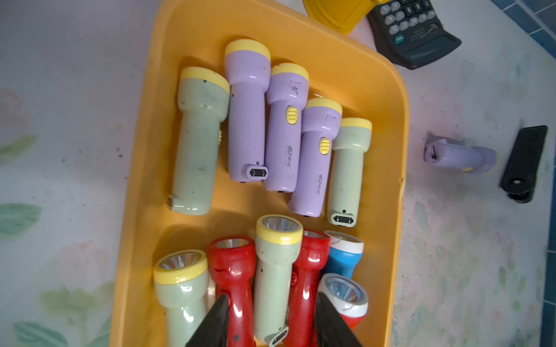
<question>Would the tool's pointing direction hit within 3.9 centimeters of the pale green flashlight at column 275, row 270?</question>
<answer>No</answer>
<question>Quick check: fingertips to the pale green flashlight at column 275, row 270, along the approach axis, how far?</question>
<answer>7.0 centimeters from the fingertips.</answer>
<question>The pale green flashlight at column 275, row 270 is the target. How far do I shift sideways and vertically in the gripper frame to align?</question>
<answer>It's 0.3 centimeters right and 6.5 centimeters down in the gripper's frame.</answer>
